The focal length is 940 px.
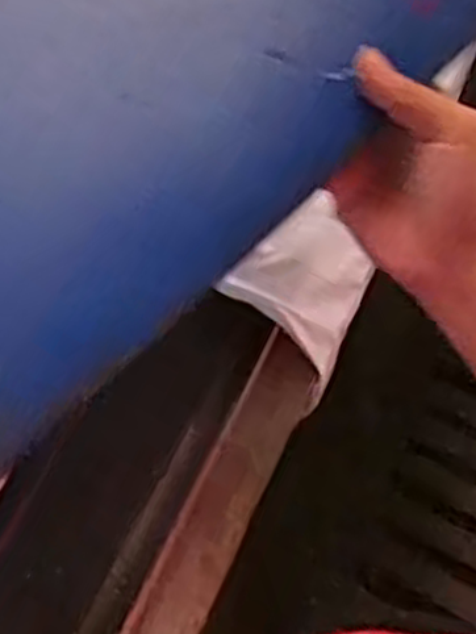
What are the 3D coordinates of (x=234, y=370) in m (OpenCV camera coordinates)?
(-0.004, 0.034, 0.657)

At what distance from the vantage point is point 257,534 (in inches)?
27.98

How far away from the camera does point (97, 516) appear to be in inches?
24.34

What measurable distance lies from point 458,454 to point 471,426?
0.074 ft

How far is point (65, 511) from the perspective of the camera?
610 mm

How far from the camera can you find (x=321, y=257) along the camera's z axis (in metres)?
0.679

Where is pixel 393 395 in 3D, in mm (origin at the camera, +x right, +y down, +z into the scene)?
(113, 55, 734)

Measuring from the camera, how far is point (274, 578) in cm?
70.8

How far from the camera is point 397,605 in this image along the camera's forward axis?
2.303 ft

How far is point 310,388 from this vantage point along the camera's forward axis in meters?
0.680

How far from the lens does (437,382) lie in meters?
0.736

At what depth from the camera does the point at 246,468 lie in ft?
2.173

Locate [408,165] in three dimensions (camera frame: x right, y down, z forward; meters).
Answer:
(0.088, -0.080, 0.500)

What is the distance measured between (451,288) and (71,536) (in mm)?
280

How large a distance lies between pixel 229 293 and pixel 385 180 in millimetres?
180

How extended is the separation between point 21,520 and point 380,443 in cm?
27.3
